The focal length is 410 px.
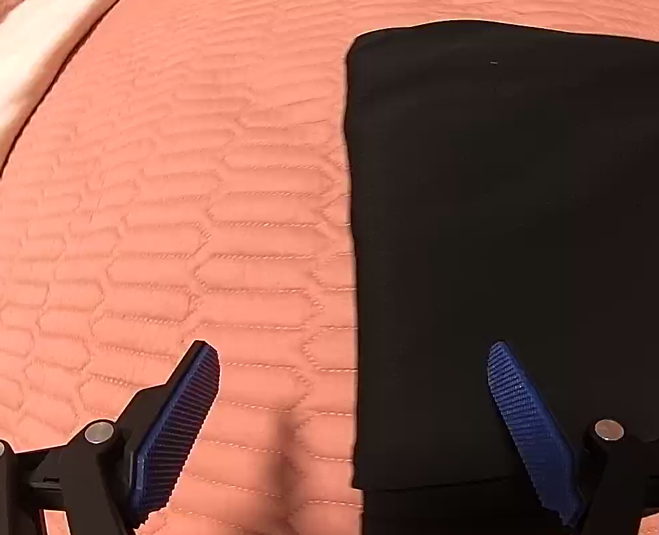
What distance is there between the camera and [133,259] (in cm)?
23.0

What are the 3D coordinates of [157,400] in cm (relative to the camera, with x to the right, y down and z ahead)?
(-4.0, 3.2, 8.9)

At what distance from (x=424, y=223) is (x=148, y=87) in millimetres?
291

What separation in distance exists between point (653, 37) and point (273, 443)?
40.1 centimetres

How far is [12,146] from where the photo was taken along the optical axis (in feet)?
1.17

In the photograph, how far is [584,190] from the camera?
0.530 feet

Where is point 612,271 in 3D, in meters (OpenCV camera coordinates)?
(0.120, 0.004, 0.150)

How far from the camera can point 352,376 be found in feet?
0.57

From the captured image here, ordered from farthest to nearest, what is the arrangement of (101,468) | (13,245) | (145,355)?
(13,245)
(145,355)
(101,468)

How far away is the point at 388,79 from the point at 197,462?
223 millimetres

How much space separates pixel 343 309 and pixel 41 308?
203 mm

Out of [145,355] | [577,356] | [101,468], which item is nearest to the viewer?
[101,468]

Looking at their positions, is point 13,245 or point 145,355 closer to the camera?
point 145,355

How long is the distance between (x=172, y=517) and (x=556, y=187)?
0.758 feet

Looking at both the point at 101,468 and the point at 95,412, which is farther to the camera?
the point at 95,412

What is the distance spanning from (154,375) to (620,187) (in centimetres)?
24.2

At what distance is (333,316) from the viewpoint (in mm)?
188

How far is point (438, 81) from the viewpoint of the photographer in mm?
209

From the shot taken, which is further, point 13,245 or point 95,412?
point 13,245

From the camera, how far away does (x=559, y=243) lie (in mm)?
160

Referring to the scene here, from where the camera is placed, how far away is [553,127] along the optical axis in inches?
7.04

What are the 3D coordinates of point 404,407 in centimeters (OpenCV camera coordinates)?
(2.8, 5.4, 15.3)

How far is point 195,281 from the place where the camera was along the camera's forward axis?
212 millimetres
